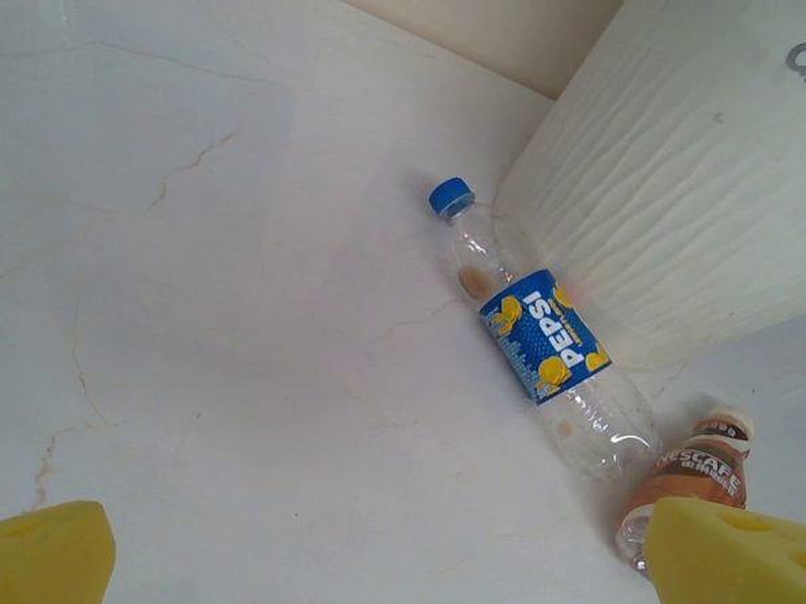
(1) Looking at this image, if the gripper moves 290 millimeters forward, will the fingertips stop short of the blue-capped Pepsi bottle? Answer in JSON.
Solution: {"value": false}
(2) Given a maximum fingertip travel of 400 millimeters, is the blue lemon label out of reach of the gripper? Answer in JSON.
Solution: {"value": false}
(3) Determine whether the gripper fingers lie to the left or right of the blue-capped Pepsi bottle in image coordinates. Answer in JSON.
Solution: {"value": "left"}
